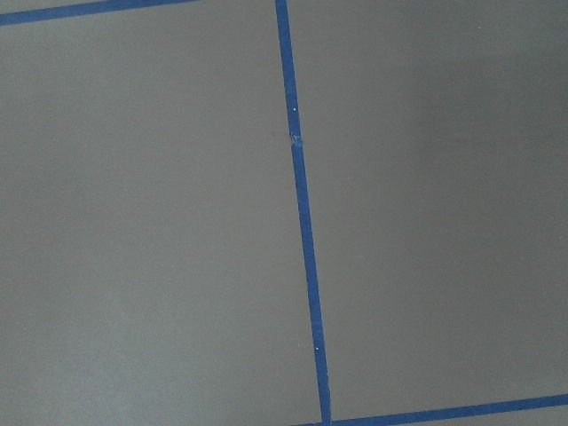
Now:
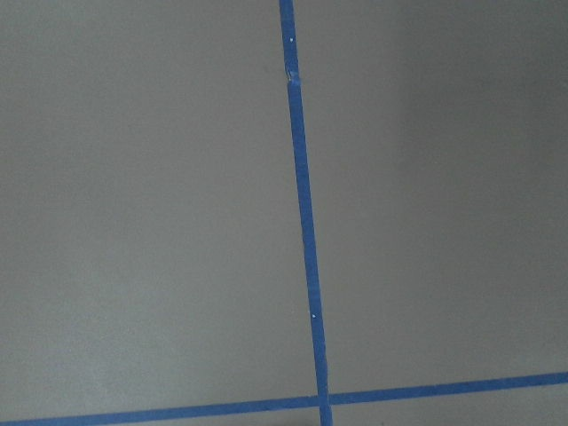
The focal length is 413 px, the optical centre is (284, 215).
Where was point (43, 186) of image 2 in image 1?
[79, 236]
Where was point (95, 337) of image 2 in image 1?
[121, 371]
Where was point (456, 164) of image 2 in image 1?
[439, 212]
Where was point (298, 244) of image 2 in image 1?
[303, 284]
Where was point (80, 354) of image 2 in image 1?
[107, 387]
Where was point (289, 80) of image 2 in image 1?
[293, 142]
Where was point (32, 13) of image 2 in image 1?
[73, 90]
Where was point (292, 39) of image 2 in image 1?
[295, 109]
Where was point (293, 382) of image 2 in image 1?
[300, 410]
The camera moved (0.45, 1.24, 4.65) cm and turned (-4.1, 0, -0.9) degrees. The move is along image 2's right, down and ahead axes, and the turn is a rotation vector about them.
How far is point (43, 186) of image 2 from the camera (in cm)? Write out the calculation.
In image 1: (79, 236)
Lens distortion: small
Corrected for the turn = (79, 236) rotated by (4.1, 0, 0.9) degrees = (79, 203)
Shift in x = 79 − 43 = 36 px
Pixels from centre = 79 − 284 = -205 px
Depth = (focal length × move right − pixels from centre × move ahead) / shift = (413 × 0.45 − (-205) × 4.65) / 36 = (185.85 − (-953.25)) / 36 = 1139.1 / 36 = 31.6 cm
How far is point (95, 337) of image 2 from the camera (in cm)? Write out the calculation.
In image 1: (121, 371)
Lens distortion: small
Corrected for the turn = (121, 371) rotated by (4.1, 0, 0.9) degrees = (123, 336)
Shift in x = 123 − 95 = 28 px
Pixels from centre = 123 − 284 = -161 px
Depth = (focal length × move right − pixels from centre × move ahead) / shift = (413 × 0.45 − (-161) × 4.65) / 28 = (185.85 − (-748.65)) / 28 = 934.5 / 28 = 33.4 cm
